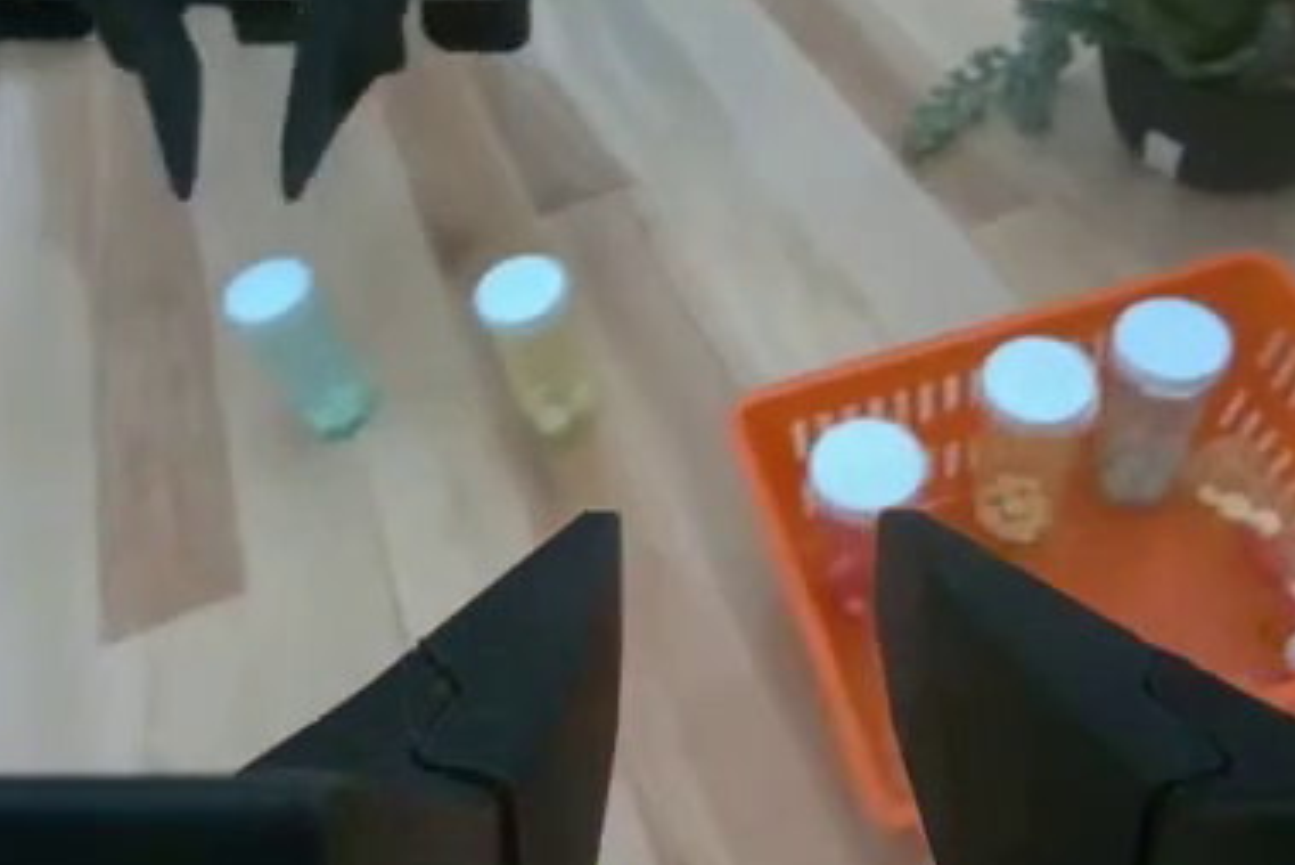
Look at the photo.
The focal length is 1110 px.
will need to grip the white cap near (1170,343), how wide is it
Use centimeters.
Around 2.7 cm, I'd say.

Tell which is farther away: the white cap near (1170,343) or the dark pot.
The dark pot is farther.

